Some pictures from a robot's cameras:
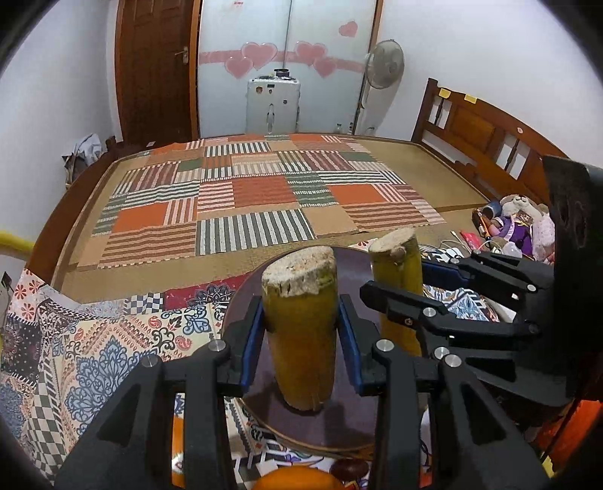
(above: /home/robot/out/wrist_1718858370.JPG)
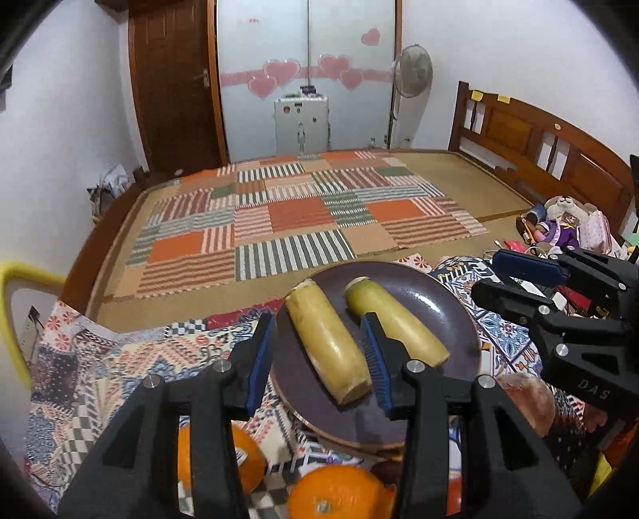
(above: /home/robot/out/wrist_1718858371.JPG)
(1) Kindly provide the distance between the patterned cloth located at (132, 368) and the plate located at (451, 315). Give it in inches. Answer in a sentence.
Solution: The patterned cloth located at (132, 368) and the plate located at (451, 315) are 13.8 inches apart.
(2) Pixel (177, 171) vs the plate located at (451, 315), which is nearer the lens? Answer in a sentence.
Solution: In the comparison between pixel (177, 171) and the plate located at (451, 315), the closer to the camera is the plate located at (451, 315).
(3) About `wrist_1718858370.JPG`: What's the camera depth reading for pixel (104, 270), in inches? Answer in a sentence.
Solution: Pixel (104, 270) is at a depth of 16.2 inches.
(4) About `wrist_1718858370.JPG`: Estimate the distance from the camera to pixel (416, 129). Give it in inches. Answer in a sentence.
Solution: From the look of it, pixel (416, 129) is 54.7 inches from the camera.
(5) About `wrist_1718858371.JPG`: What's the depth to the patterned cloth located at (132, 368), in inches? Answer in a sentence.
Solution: Measured from the camera, the patterned cloth located at (132, 368) is 7.6 inches away.
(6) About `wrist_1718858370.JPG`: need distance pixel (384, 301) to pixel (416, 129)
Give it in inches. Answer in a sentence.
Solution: The distance separating pixel (384, 301) and pixel (416, 129) is roughly 67.5 inches.
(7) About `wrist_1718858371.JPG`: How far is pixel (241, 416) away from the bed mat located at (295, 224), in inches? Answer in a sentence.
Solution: The actual distance between pixel (241, 416) and the bed mat located at (295, 224) is close to 26.1 inches.
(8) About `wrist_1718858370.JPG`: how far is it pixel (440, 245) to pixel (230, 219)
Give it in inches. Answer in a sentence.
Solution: The direct distance between pixel (440, 245) and pixel (230, 219) works out to 24.2 inches.
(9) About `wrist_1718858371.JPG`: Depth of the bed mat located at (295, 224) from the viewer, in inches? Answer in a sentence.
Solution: The range from the camera to the bed mat located at (295, 224) is 27.9 inches.
